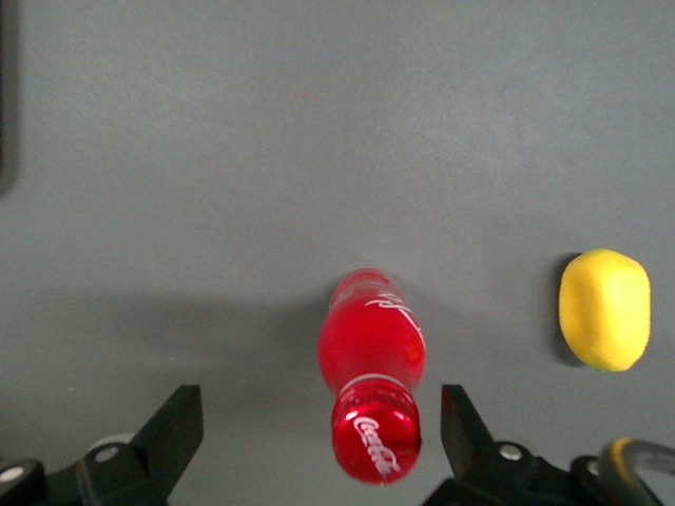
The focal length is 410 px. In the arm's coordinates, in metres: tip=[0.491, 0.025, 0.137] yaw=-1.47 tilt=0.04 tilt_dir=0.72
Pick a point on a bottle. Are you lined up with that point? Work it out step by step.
Bottle: pixel (371, 342)
Where the gripper would land: (319, 378)
Gap right in the image ≈ 0.022 m
Gap up in the image ≈ 0.016 m
Image right, in the arm's axes = (cos(yaw), sin(yaw)) = (cos(-1.47), sin(-1.47)) = (0.101, -0.995)
Image up, in the arm's axes = (-sin(yaw), cos(yaw)) = (0.995, 0.101)
Move = gap right × image right + gap up × image up = 0.022 × (0.101, -0.995) + 0.016 × (0.995, 0.101) = (0.018, -0.020) m
Goal = tip + move = (0.491, 0.025) + (0.018, -0.020) = (0.509, 0.005) m
Length of the move = √(0.018² + (-0.020)²) = 0.027 m
Lined up (within 0.02 m)? 0.027 ≥ 0.02, so no
